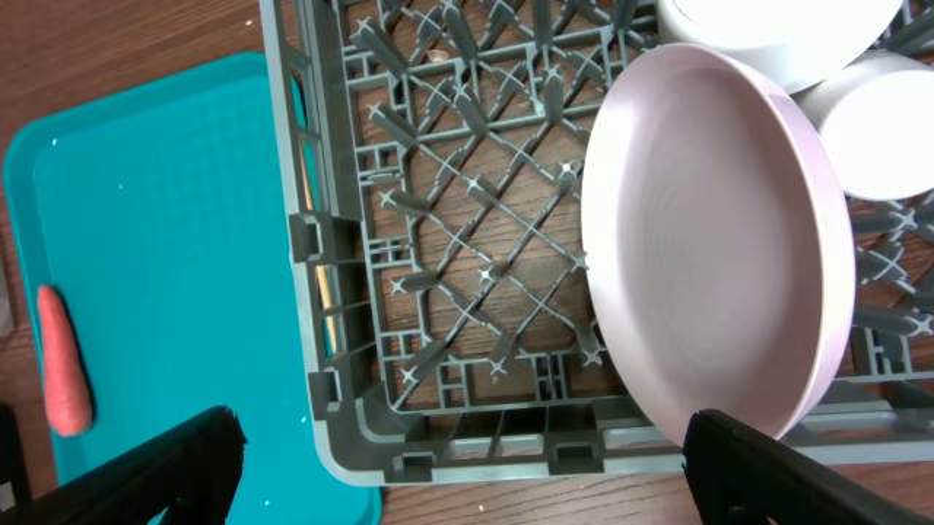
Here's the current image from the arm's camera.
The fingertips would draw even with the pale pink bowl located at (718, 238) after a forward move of 13.0 centimeters.
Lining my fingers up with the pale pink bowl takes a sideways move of 11.7 centimeters to the right.
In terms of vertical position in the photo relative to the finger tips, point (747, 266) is further up.
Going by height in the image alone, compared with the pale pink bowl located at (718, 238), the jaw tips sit lower.
